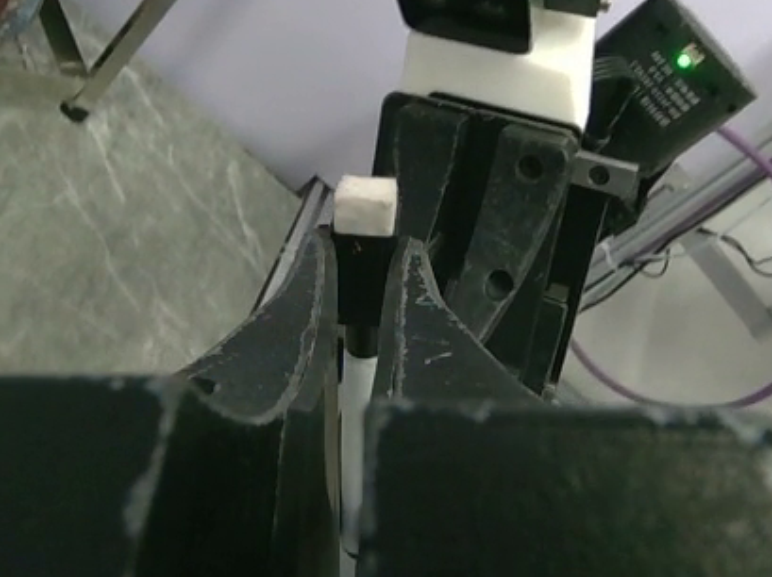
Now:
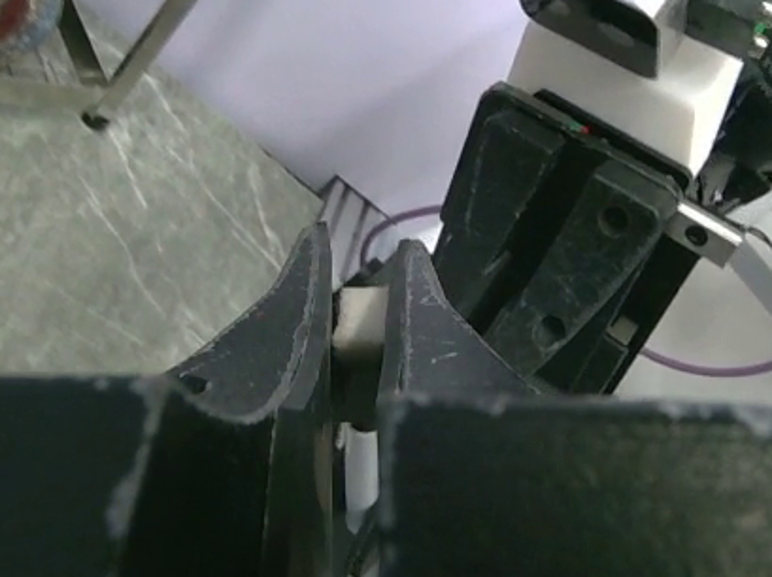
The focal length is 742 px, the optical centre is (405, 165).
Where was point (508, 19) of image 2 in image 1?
hidden
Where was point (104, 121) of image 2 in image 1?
[83, 113]
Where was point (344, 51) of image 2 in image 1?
[327, 51]
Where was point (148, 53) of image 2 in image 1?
[129, 45]
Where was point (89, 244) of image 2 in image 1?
[65, 234]
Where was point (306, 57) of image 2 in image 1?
[289, 55]
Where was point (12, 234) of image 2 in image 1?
out of view
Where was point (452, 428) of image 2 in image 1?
on the gripper
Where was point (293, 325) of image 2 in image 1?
on the gripper
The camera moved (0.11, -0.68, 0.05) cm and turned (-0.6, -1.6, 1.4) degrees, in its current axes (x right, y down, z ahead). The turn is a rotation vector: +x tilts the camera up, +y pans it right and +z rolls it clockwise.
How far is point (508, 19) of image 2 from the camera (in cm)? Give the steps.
In image 1: hidden, so can't triangulate
Depth by eye ≈ 75.5 cm
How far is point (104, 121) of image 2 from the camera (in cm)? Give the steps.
In image 1: (83, 113)
Lens distortion: small
With the camera's turn undone = (83, 113) rotated by (0.6, 1.6, -1.4) degrees = (106, 113)
Shift in y = 113 − 121 = -8 px, too small to triangulate
Depth by eye ≈ 63.4 cm
